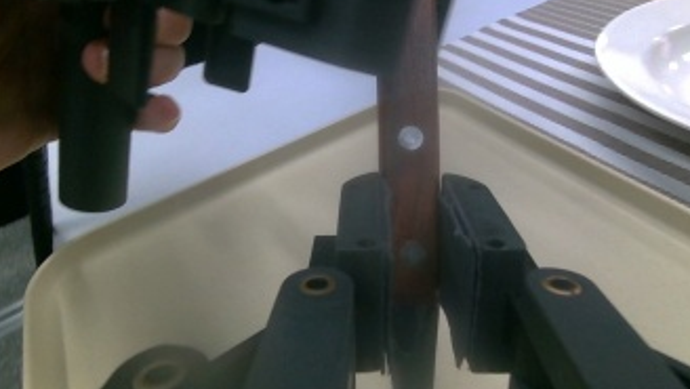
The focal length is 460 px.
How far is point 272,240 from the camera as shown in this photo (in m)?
0.240

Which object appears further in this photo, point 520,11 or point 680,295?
point 520,11

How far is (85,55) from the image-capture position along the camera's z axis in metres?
0.169

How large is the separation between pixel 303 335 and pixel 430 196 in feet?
0.131

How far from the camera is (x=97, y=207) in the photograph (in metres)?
0.200

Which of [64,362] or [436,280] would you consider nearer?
[436,280]

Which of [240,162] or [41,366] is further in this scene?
[240,162]

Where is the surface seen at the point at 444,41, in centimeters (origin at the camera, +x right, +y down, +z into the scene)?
(8.8, -13.4, 39.2)

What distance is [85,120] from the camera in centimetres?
18.2

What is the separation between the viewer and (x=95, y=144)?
0.615ft

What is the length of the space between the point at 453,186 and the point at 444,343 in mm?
107

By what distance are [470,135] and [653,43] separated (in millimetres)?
137

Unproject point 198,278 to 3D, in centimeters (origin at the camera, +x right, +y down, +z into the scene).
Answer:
(-7.1, 4.1, 22.8)

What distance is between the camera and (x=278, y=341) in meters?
0.059

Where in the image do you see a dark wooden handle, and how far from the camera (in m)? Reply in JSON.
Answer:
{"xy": [409, 144], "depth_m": 0.089}

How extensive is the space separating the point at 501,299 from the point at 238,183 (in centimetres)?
22.3

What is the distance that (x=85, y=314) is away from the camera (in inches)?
8.81

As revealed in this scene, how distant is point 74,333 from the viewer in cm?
21.7
